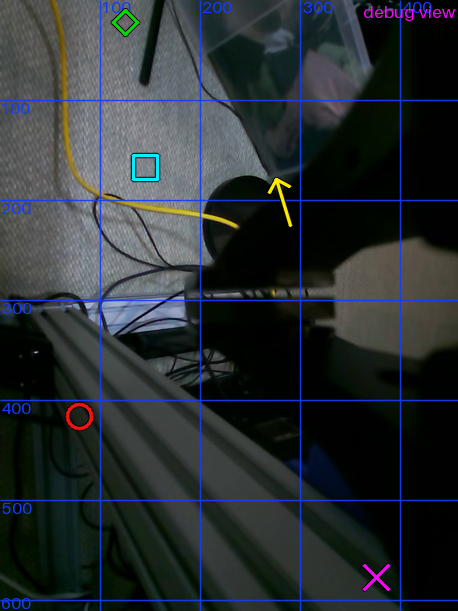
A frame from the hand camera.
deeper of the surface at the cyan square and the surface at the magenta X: surface at the cyan square
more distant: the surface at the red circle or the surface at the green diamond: surface at the green diamond
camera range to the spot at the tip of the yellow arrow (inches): 31.6
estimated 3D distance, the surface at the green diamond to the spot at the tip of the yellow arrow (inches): 16.1
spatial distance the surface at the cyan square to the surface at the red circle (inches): 19.8
